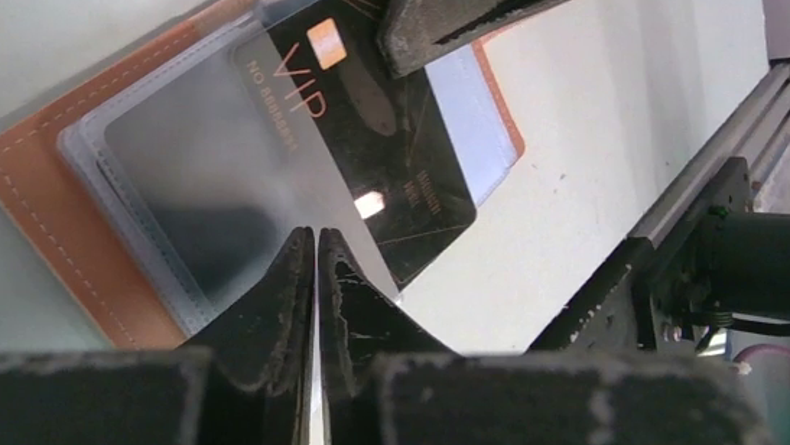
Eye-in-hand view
Determine whether the gripper, moving straight ahead, would come within 30 millimetres of the black VIP card. Is it so?
(A) No
(B) Yes
(B)
Picture the gripper moving 90 millimetres forward the way it points: would its fingertips end up past the black VIP card?
(A) No
(B) Yes
(B)
